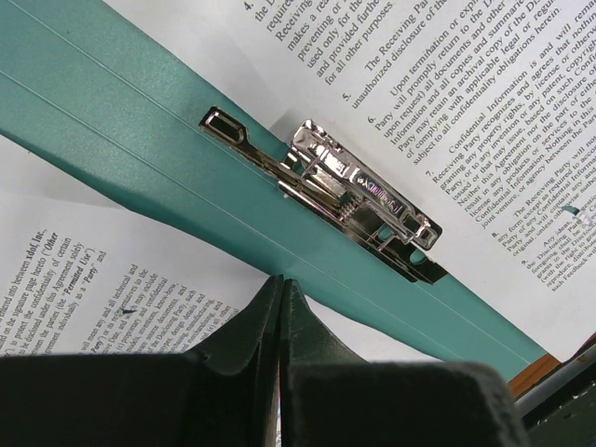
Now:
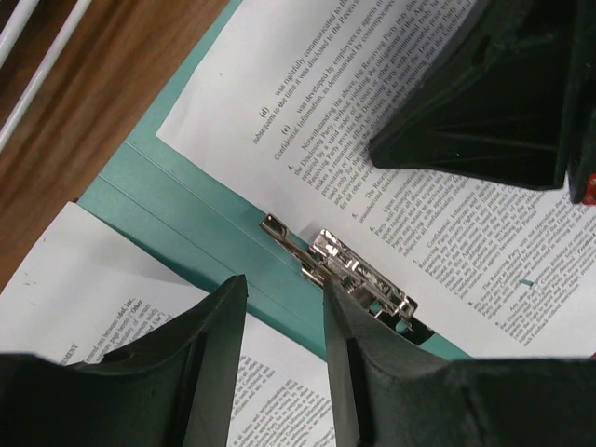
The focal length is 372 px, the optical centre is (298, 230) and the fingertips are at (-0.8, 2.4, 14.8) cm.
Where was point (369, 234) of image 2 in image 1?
[366, 127]
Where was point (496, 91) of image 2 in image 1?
out of view
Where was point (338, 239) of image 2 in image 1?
[327, 134]
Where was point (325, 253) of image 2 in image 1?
[310, 158]
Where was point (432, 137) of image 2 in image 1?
out of view
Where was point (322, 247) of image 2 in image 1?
[304, 147]
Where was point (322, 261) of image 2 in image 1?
[307, 170]
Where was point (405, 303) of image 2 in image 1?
[425, 227]
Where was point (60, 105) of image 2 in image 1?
out of view
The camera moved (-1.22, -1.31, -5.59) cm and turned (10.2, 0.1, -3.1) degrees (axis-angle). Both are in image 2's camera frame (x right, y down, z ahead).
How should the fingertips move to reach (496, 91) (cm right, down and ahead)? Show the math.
Same point in image 1: out of view, so can't triangulate
Depth: about 13.4 cm
Right of the camera: about 7.3 cm
Down from the camera: about -5.1 cm
Offset = (right, down, depth) - fingertips = (7.3, -5.1, 13.4) - (-0.8, 2.4, 14.8) = (8.1, -7.5, -1.4) cm
Between the fingers? no
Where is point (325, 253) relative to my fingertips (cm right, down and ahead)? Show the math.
Same point in image 1: (310, 158)
Lens distortion: small
Corrected for the turn = (310, 158) rotated by (-10.2, -0.1, 3.1) degrees = (311, 226)
Parallax in y = 226 - 253 = -27 px
Pixels from centre = 226 - 230 = -4 px
Depth = (focal length * move down - pixels from centre * move ahead) / parallax = (372 * (-1.31) - (-4) * (-5.59)) / (-27) = (-487.32 - 22.36) / (-27) = -509.68 / (-27) = 18.9 cm
Right of the camera = (x - centre x) * depth / focal length = (325 - 298) * 18.9 / 372 = 1.4 cm
Down from the camera = (y - centre y) * depth / focal length = (253 - 230) * 18.9 / 372 = 1.2 cm
Offset = (right, down, depth) - fingertips = (1.4, 1.2, 18.9) - (-0.8, 2.4, 14.8) = (2.2, -1.2, 4.1) cm
Between the fingers? no
